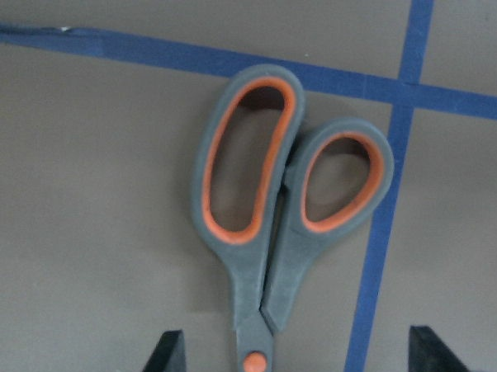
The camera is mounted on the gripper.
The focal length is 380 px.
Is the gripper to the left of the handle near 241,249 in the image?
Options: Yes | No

No

